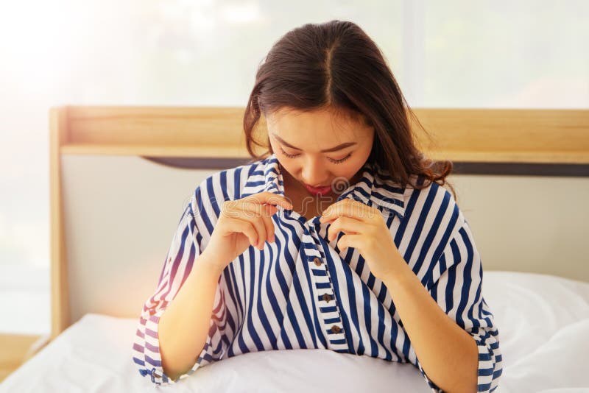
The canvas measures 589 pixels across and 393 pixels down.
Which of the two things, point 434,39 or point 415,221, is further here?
point 434,39

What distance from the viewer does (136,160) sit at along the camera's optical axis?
6.01 ft

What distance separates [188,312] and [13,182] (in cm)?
136

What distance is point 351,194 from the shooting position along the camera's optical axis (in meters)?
0.99

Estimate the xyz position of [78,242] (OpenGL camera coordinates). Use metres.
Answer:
(-0.69, -0.15, -1.90)

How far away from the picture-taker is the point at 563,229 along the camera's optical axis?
1.74m

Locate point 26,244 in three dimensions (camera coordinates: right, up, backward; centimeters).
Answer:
(-94, -17, -210)

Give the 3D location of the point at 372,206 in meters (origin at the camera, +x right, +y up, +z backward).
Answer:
(0.13, -0.02, -1.00)

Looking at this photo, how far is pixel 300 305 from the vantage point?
3.34 feet

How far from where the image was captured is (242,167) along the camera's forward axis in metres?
1.14

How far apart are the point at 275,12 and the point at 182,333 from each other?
1.19 metres

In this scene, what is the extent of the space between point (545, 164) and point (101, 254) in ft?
4.53

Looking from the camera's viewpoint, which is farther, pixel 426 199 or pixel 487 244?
pixel 487 244

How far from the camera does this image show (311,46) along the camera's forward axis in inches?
35.3

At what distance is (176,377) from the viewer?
3.33 ft

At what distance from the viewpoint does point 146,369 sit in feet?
3.27

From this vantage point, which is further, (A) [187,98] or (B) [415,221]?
(A) [187,98]

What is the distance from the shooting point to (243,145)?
1.81 meters

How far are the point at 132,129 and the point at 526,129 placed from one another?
3.99 ft

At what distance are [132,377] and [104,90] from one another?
0.99 meters

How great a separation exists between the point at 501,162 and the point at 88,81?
132 cm
